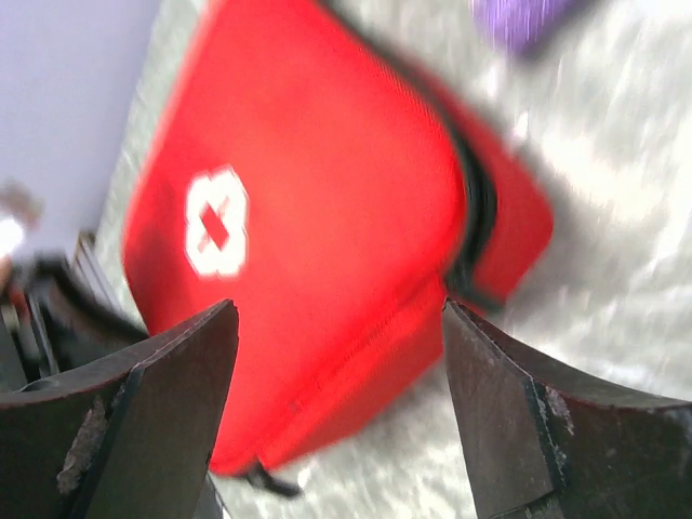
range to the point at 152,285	29.8 centimeters.
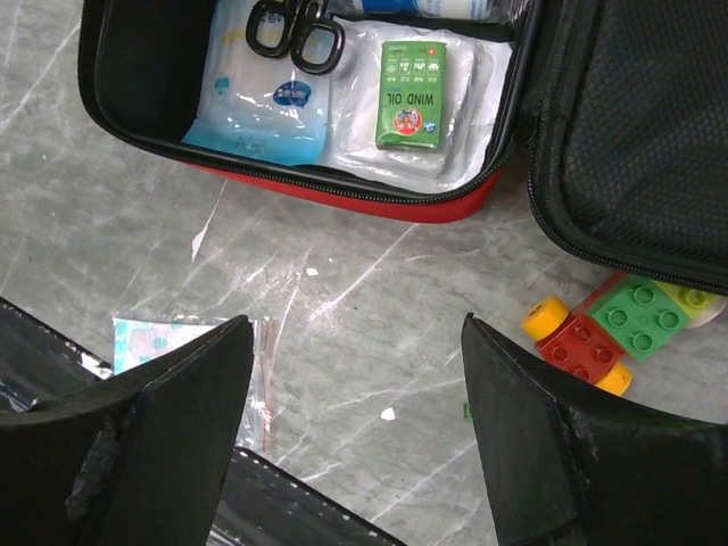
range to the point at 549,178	17.6 centimeters.
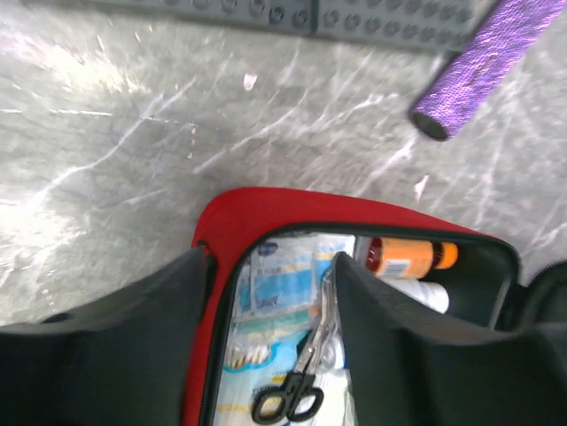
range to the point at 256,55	22.1 centimeters.
